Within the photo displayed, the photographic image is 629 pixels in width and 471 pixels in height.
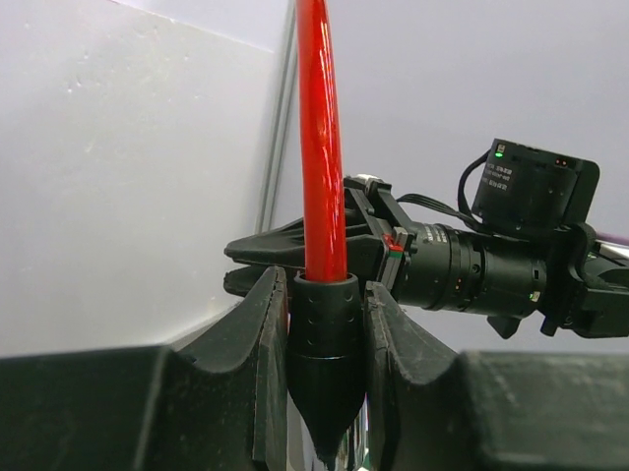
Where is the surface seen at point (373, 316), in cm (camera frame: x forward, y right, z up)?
(10.5, 1.5, -2.0)

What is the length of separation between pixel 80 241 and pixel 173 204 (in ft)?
0.58

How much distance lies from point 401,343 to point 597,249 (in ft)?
0.96

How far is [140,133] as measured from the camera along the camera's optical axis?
685mm

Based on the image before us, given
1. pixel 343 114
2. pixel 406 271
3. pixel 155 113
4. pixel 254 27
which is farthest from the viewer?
pixel 343 114

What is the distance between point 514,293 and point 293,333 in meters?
0.20

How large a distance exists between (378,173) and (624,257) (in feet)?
1.98

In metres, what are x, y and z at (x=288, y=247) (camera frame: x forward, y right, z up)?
(0.230, -0.013, -0.006)

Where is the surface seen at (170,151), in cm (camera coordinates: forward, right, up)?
(74.9, -24.6, 14.4)

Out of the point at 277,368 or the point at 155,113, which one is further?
the point at 155,113

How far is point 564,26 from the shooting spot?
2.173 feet

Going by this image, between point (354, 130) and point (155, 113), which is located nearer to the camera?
point (155, 113)

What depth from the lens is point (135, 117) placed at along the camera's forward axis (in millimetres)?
670

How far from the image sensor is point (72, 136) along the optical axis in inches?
23.51

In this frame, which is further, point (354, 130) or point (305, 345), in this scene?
point (354, 130)

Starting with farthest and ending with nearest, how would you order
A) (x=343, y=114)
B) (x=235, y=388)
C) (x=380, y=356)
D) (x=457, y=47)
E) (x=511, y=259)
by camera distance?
(x=343, y=114)
(x=457, y=47)
(x=511, y=259)
(x=380, y=356)
(x=235, y=388)

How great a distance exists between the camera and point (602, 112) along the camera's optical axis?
65.5cm

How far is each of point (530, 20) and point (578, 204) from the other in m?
0.57

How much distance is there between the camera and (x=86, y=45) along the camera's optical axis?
1.891 ft

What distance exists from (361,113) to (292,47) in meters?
0.21

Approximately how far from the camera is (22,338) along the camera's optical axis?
623mm

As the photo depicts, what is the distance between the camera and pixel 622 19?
62.2 cm

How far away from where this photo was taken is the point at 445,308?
0.898 feet
